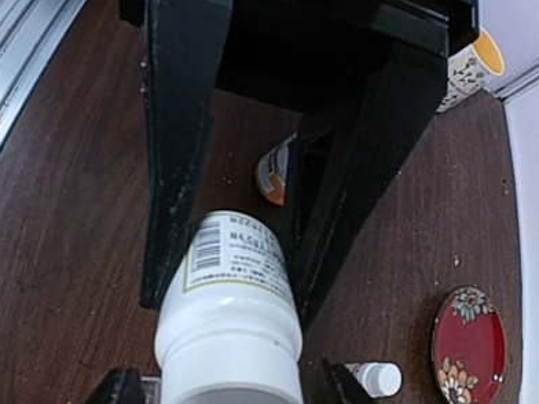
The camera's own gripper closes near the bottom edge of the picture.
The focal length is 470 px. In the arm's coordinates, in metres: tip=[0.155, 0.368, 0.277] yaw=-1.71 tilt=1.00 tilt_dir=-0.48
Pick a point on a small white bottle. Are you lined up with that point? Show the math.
Small white bottle: pixel (228, 333)
Going straight down, the gripper lands at: (228, 387)
Error right in the image ≈ -0.007 m
Error up in the image ≈ 0.011 m
Image right, in the arm's axes = (cos(yaw), sin(yaw)) = (cos(-1.71), sin(-1.71)) = (-0.139, -0.990)
Image up, in the arm's axes = (-sin(yaw), cos(yaw)) = (0.990, -0.139)
Move = error right × image right + error up × image up = -0.007 × (-0.139, -0.990) + 0.011 × (0.990, -0.139) = (0.012, 0.005) m
Goal = tip + move = (0.155, 0.368) + (0.012, 0.005) = (0.167, 0.373) m
Distance to move = √(0.012² + 0.005²) = 0.013 m
Lined up (within 0.02 m)? 0.013 < 0.02, so yes
